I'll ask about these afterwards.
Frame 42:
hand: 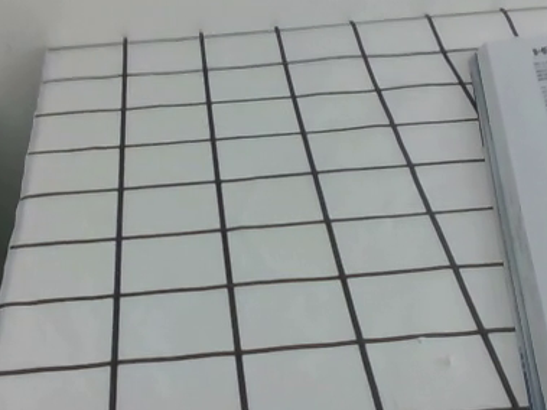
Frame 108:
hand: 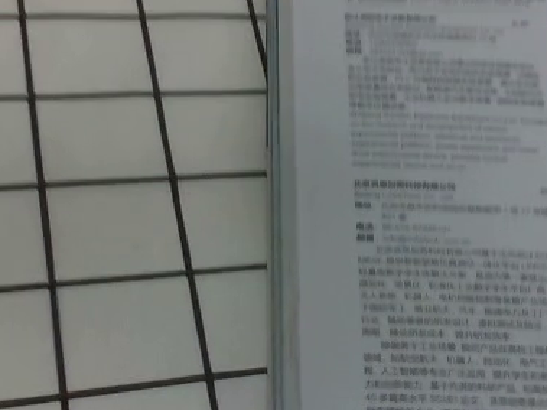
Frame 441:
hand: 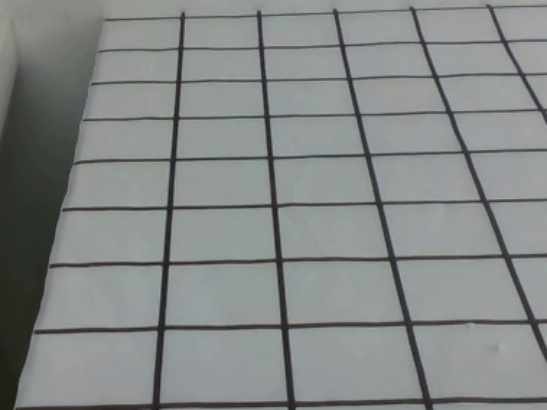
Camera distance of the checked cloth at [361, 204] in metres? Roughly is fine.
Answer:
0.42 meters.
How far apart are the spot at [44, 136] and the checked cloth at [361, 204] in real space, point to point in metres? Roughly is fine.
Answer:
0.32 meters.
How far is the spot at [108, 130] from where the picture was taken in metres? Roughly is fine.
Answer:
0.48 meters.
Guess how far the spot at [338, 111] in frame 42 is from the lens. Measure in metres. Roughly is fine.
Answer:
0.51 meters.
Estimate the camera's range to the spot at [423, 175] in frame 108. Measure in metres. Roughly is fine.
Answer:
0.40 meters.
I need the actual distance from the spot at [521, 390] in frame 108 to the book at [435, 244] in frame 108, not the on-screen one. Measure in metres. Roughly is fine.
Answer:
0.07 meters.
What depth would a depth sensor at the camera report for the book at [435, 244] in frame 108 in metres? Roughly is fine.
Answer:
0.38 meters.
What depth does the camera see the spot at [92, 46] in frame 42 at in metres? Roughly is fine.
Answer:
0.59 meters.
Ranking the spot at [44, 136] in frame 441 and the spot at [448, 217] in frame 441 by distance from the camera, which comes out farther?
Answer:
The spot at [44, 136] in frame 441.
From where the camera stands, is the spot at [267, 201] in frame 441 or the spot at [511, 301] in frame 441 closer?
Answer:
The spot at [511, 301] in frame 441.
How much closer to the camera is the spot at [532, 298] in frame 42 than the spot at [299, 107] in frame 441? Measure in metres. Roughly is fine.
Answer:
0.13 meters.
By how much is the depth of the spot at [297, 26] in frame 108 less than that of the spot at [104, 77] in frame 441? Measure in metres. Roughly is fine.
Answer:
0.09 meters.
